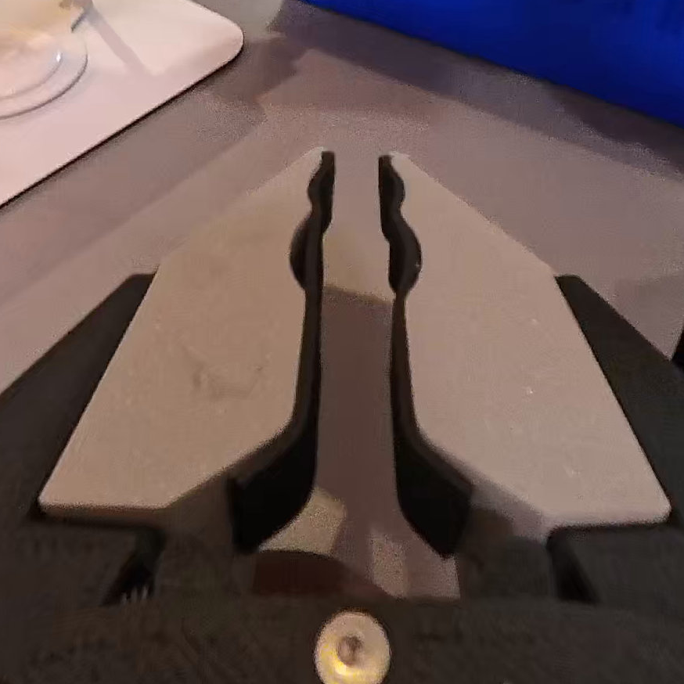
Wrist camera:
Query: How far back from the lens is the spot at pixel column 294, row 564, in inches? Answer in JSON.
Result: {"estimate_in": 8.2}
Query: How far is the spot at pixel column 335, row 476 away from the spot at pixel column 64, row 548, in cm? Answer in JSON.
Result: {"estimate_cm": 15.7}
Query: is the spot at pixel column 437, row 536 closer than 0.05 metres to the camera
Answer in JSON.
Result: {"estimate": false}
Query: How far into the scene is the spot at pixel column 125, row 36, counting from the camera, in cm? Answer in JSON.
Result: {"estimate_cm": 34.1}
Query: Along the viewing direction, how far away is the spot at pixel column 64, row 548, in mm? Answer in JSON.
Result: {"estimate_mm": 67}
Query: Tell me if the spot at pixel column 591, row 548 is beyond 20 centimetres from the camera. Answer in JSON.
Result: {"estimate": false}
